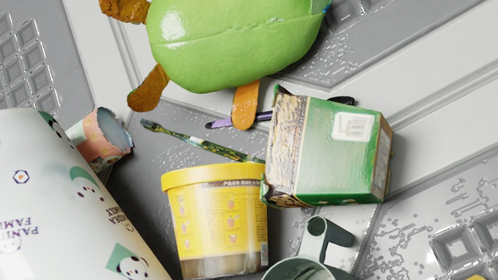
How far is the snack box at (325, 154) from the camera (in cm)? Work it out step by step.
Endpoints: (266, 145), (391, 145)
True size ~ 12.5 cm
Size in the image = 391 - 266 = 125 px
Focal length ~ 630 px
Distance from the camera = focal length * true size / size in the image = 630 * 12.5 / 125 = 63.0 cm
